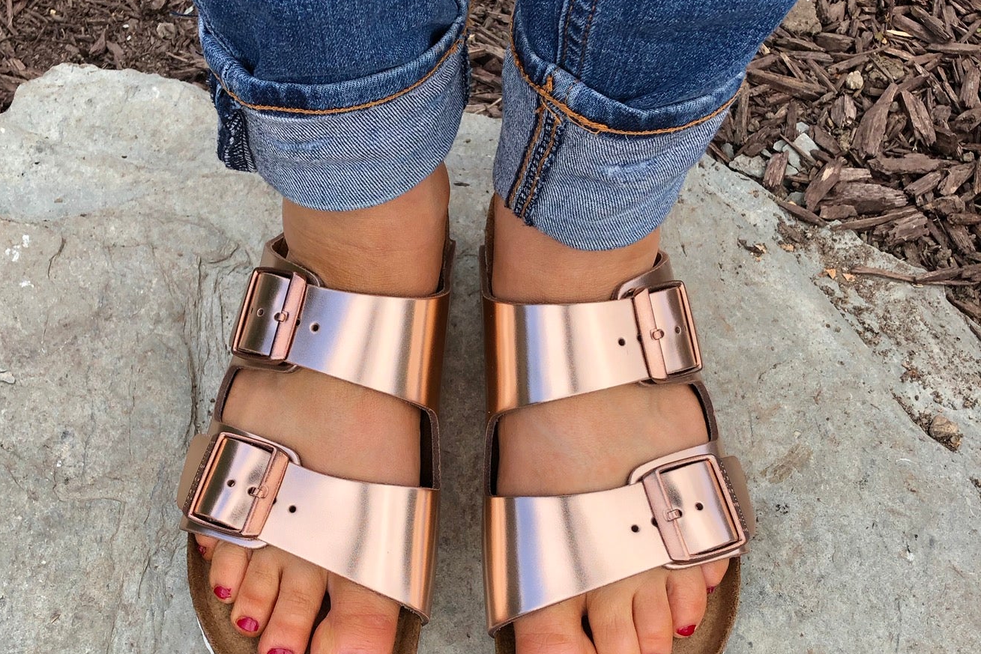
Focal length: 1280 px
**Question:** whats closer to the camera the rolled denim cuff at (343, 123) or the sandal buckle at (695, 510)
Reply in plain English.
**Answer:** The nearer one is the rolled denim cuff.

**Question:** How wide is the sandal buckle at (695, 510) from the gripper's point of view? Reply in plain English.
**Answer:** Around 35 mm across.

**Question:** If you stretched a string from the pair of sandals at (515, 528) straight to the metallic copper sandal at (610, 519), how long would it be? Reply in plain English.
**Answer:** Approximately 39 mm.

**Question:** What distance is the pair of sandals from the camera at? Reply in plain English.
**Answer:** 535 mm or so.

